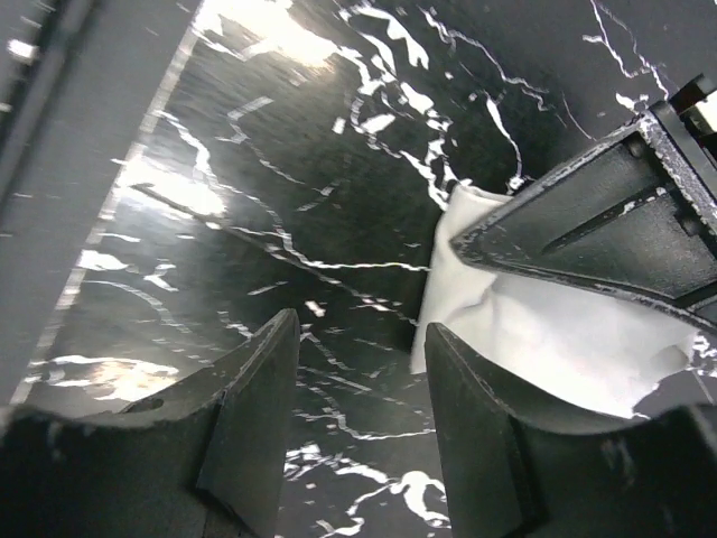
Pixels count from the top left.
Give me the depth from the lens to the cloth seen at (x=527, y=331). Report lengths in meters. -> It's roughly 0.212m from the lens.
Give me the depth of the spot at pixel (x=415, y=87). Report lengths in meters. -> It's roughly 0.184m from the lens.
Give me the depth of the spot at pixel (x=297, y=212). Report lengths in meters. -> It's roughly 0.183m from the lens.
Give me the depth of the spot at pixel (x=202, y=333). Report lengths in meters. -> It's roughly 0.183m from the lens.
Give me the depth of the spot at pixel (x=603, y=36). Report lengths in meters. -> It's roughly 0.200m from the lens.
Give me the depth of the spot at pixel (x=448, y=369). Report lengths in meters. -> It's roughly 0.107m from the lens.
